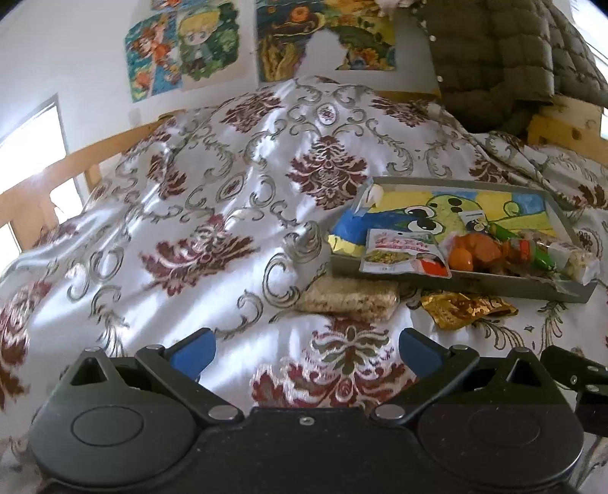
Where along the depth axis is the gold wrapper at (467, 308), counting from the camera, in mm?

253mm

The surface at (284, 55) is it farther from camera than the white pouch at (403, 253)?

Yes

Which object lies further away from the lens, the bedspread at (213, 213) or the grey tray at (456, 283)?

The bedspread

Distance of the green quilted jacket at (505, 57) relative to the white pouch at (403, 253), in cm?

64.8cm

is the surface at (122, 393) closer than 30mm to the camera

No

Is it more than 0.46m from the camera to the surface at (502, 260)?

No

